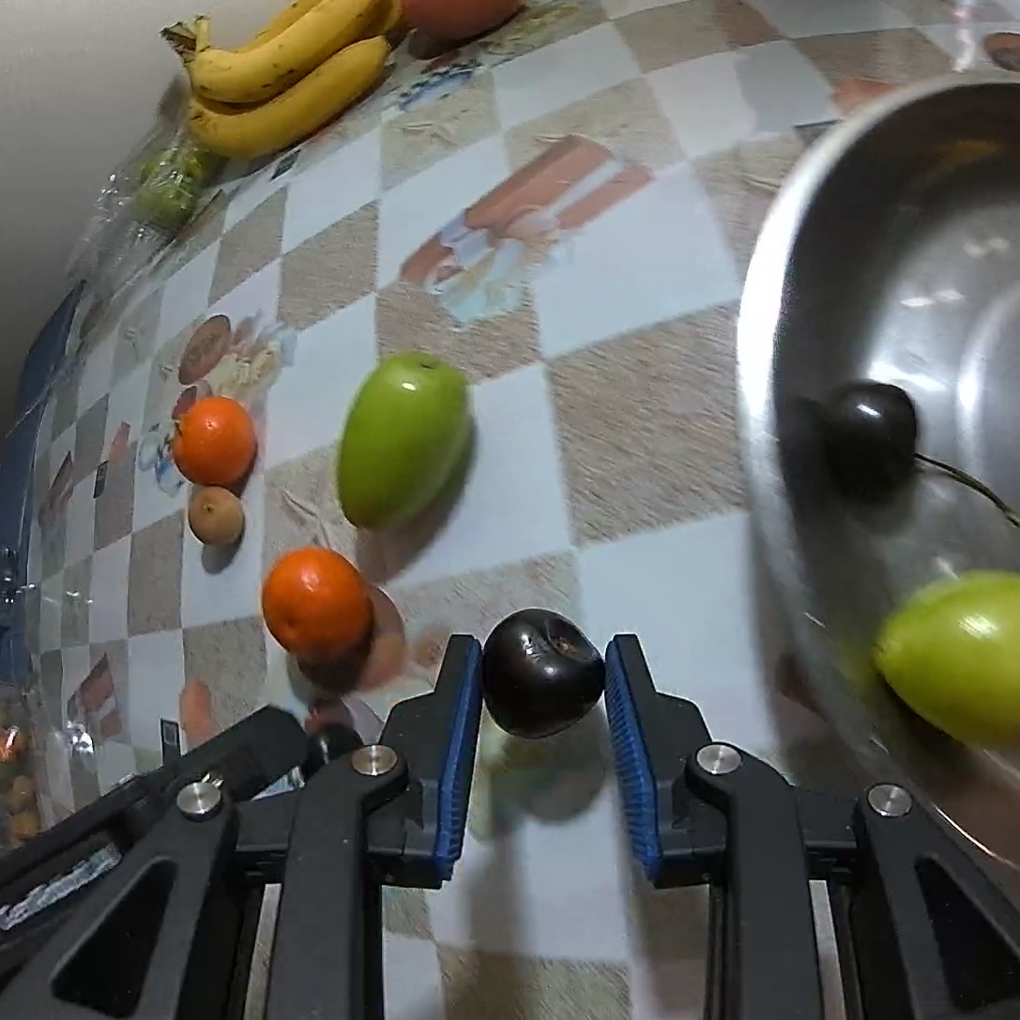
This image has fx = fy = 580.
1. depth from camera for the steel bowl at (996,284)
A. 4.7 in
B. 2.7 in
A. 4.7 in
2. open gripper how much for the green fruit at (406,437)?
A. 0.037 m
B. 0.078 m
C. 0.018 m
A. 0.037 m
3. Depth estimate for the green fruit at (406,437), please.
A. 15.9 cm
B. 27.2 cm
A. 15.9 cm
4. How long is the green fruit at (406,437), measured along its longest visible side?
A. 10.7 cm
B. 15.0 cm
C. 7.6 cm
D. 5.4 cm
D. 5.4 cm
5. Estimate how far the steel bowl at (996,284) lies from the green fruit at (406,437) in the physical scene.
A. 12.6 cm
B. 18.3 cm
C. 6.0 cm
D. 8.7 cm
B. 18.3 cm
